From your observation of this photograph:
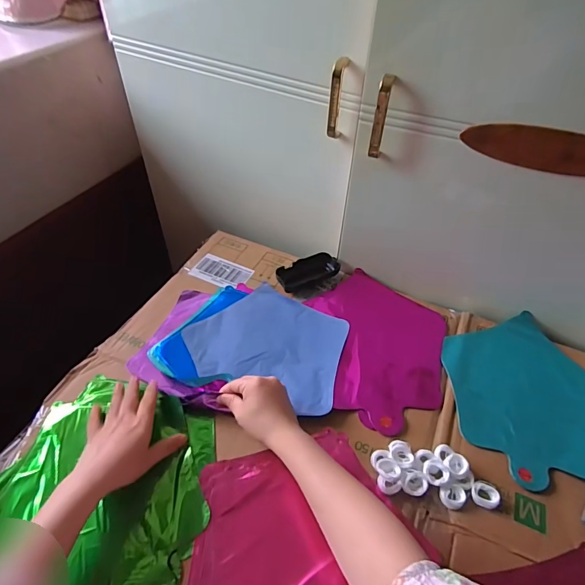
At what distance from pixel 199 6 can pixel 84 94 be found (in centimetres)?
102.4

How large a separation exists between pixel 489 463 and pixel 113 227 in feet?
3.160

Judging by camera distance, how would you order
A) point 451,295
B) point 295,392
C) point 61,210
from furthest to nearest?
1. point 61,210
2. point 451,295
3. point 295,392

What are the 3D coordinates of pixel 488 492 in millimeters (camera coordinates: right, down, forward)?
(230, 234, 471)

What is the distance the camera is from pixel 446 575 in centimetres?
29.6

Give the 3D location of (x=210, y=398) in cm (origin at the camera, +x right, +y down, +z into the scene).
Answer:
(-10.5, 13.5, 51.2)

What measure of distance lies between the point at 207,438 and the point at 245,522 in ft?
0.355

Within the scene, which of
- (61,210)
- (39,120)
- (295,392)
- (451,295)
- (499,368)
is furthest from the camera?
(61,210)

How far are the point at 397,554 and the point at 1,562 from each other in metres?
0.394

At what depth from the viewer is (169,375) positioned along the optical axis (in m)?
0.563

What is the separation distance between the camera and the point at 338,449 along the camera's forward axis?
1.641ft

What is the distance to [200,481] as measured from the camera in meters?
0.468

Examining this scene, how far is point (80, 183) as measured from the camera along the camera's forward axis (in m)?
0.944

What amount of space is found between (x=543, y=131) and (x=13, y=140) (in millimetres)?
902

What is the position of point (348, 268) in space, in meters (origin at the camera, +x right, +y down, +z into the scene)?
(0.102, -0.044, 0.725)

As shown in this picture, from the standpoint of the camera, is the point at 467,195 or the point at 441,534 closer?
the point at 441,534

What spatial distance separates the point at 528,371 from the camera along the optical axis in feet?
1.987

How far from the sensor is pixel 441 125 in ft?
1.666

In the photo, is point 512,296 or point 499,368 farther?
point 512,296

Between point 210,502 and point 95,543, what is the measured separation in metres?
0.126

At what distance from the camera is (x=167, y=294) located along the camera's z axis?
0.672m

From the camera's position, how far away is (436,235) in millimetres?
686

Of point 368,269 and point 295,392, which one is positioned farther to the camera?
point 368,269
